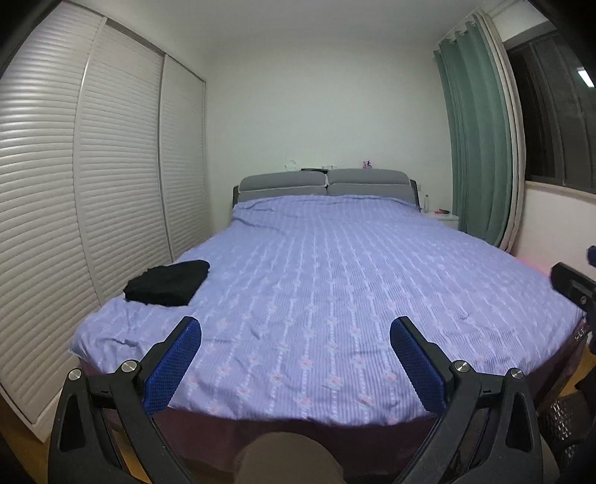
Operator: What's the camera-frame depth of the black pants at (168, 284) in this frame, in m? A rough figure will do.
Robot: 0.64 metres
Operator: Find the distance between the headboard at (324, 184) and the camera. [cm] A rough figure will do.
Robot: 217 centimetres
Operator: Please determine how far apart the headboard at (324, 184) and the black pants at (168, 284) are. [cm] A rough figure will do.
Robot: 185 centimetres
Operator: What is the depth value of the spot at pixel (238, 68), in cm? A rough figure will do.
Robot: 211 centimetres
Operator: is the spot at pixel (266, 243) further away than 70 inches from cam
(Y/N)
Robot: N
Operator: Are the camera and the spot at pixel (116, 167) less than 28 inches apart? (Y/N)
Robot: N
